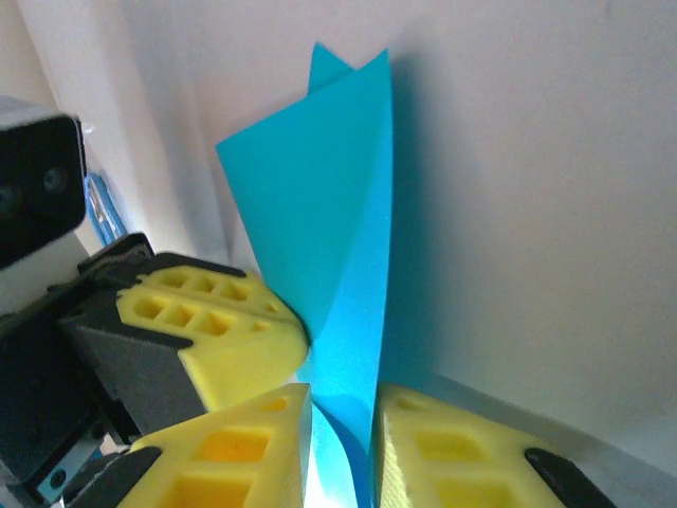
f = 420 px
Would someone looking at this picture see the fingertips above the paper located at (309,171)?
No
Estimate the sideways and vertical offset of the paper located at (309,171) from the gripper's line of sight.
0.8 cm left, then 4.4 cm up
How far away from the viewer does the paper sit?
Approximately 10.4 cm
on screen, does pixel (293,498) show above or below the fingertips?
Below
